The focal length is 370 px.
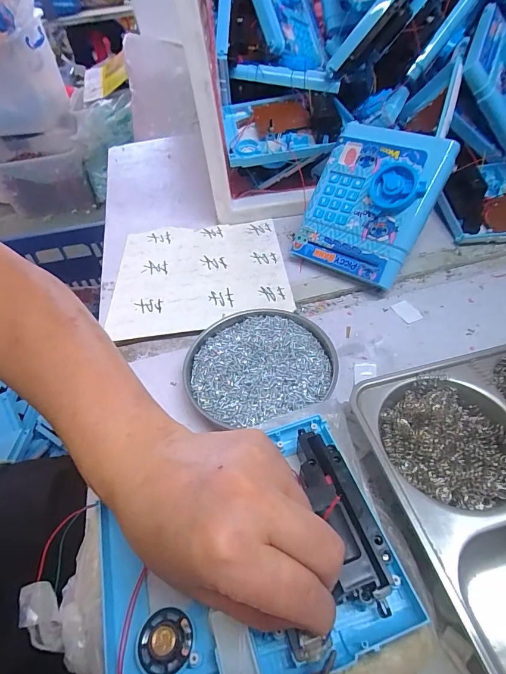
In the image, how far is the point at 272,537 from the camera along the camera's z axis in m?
0.153

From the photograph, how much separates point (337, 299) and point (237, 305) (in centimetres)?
11.3

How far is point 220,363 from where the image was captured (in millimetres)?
342

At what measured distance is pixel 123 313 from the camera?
417 millimetres

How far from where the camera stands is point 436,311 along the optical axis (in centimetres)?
39.0

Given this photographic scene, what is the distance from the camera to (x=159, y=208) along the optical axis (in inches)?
23.54

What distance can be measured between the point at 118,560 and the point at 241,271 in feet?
1.076

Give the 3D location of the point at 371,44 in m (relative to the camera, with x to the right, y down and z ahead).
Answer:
(0.160, -0.394, 0.494)

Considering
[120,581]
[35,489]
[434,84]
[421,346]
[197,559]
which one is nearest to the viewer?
[197,559]

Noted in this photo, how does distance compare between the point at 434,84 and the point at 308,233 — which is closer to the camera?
the point at 308,233

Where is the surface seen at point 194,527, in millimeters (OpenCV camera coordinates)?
(-24, 80, 154)

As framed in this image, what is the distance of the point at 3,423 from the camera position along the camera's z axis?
0.833m

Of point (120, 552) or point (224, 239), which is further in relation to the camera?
point (224, 239)

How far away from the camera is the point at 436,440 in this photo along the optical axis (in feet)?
0.862

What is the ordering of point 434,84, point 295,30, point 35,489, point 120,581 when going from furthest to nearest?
point 295,30
point 434,84
point 35,489
point 120,581

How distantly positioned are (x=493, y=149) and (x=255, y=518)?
579mm

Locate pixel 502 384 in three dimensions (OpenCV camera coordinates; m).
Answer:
(0.193, 0.037, 0.282)

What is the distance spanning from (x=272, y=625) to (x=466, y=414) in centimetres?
19.6

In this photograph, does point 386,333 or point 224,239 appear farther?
point 224,239

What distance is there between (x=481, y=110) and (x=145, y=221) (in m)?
0.482

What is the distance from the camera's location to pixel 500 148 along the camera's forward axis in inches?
19.49

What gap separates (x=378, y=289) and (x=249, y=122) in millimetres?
328

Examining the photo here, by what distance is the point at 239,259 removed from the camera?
0.476m
